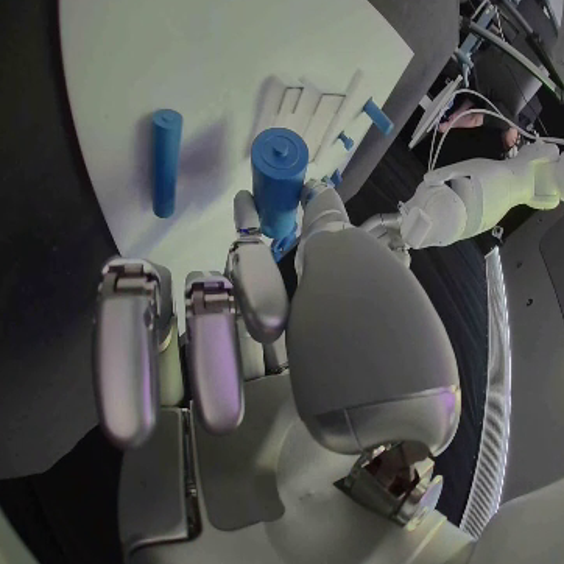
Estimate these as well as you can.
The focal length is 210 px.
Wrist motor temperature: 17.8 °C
### How far into the scene is the spot at (112, 236), counting from the camera?
0.11 m.

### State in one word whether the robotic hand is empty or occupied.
Occupied

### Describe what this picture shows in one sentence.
A grey robotic hand holds a thick blue cylinder over a pale tabletop, with other blue pieces and a white slotted object nearby.

### Report the depth value at the slimmer blue peg located at (162, 159).
0.08 m.

### Along the viewing direction, how far away is the spot at (136, 172)?
0.09 m.

### Is it the case that the spot at (447, 181) is closer to the camera than the spot at (172, 179)? (yes/no)
No.

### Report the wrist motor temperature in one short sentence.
The wrist motor temperature is 17.8 °C.

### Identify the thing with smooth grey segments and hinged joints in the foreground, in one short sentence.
It is a robotic hand.

